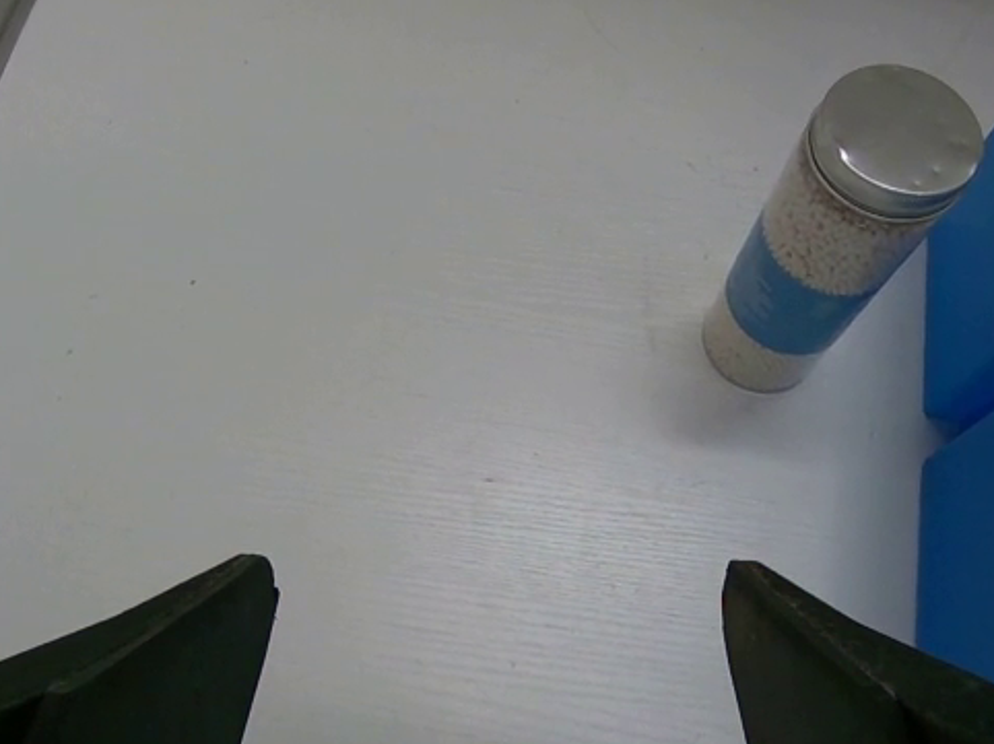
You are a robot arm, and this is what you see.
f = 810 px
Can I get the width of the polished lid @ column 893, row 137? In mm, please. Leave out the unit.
56

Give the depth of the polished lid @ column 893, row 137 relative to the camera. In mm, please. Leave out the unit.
272

